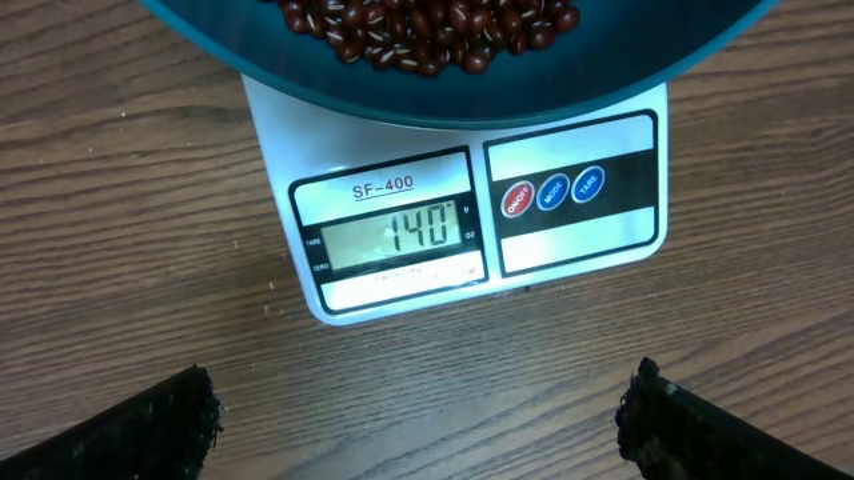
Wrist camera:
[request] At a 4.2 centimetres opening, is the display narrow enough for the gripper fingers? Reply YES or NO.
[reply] YES
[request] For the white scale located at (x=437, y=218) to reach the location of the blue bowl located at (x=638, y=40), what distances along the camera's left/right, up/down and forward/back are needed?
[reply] 4.8 centimetres right, 4.0 centimetres up, 6.6 centimetres back
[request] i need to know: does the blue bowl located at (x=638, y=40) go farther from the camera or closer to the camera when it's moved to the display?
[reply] farther
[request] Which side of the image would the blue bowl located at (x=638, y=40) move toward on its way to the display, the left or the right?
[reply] left
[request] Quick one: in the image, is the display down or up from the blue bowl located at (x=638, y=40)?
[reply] down
